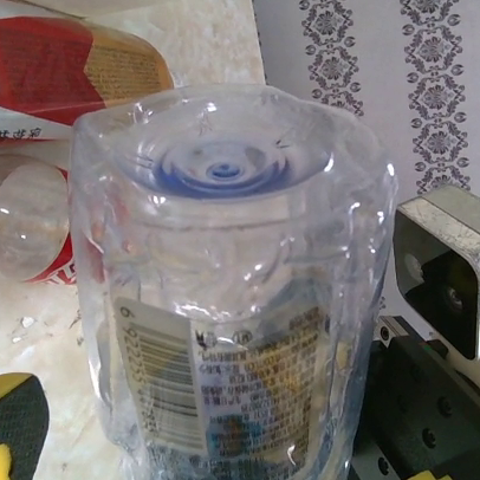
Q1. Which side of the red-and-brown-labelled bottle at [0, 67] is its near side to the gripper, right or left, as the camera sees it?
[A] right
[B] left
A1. A

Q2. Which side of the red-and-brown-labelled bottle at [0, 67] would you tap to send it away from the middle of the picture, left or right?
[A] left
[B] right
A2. B

